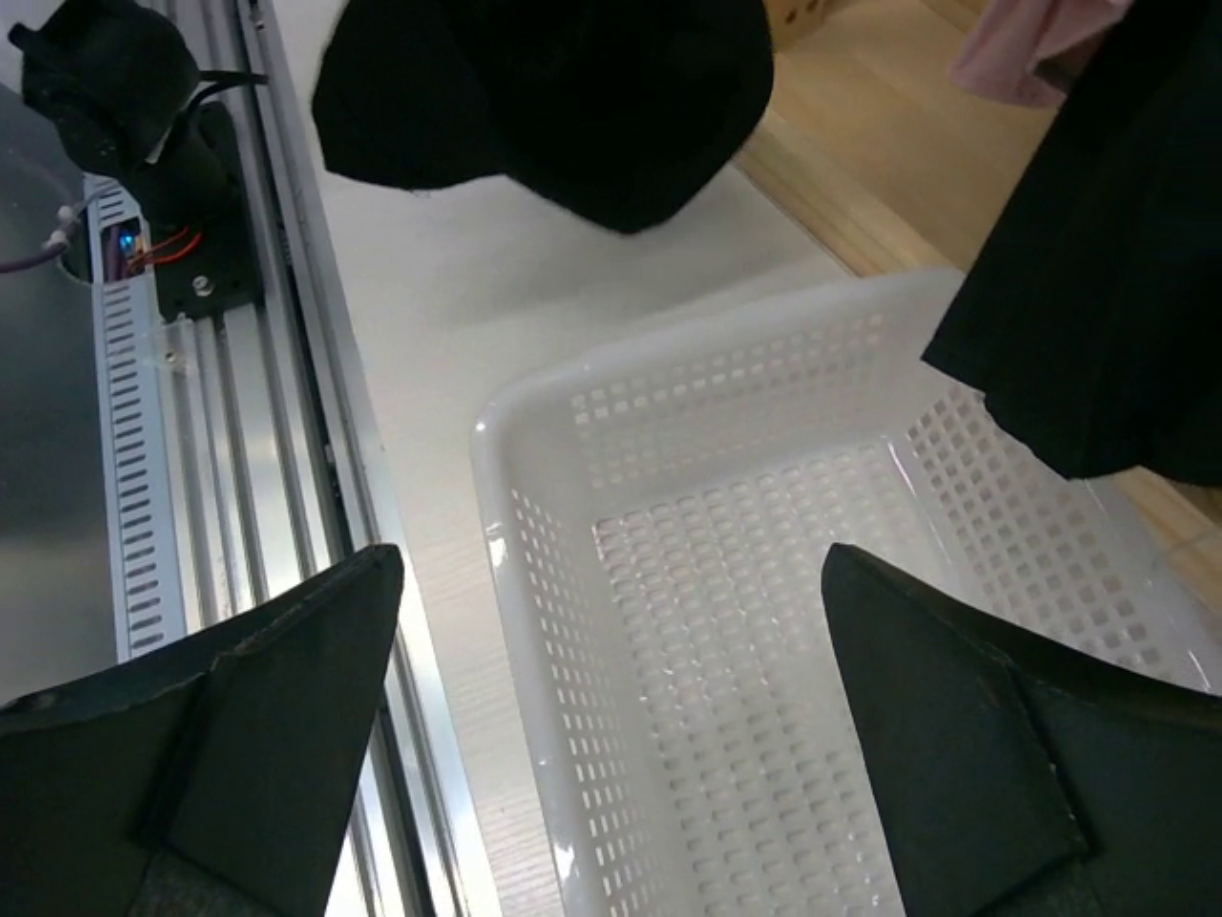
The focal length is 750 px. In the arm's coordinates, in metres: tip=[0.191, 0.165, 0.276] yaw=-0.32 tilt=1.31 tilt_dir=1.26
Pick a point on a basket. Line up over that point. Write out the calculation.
Basket: at (506, 554)
Spot straight below the gripper: (635, 716)
Offset right in the picture ≈ -0.052 m
Offset up in the picture ≈ 0.055 m
Picture right, in the arm's axes = (cos(yaw), sin(yaw)) = (cos(-0.32), sin(-0.32)) = (0.949, -0.315)
Picture up, in the arm's axes = (-sin(yaw), cos(yaw)) = (0.315, 0.949)
Move = offset right · picture right + offset up · picture up = -0.052 · (0.949, -0.315) + 0.055 · (0.315, 0.949) = (-0.032, 0.069) m
New position = tip + move = (0.191, 0.165) + (-0.032, 0.069) = (0.159, 0.234) m
Length of the move = √((-0.032)² + 0.069²) = 0.076 m
Lined up to begin with (within 0.02 m)? 0.076 ≥ 0.02, so no
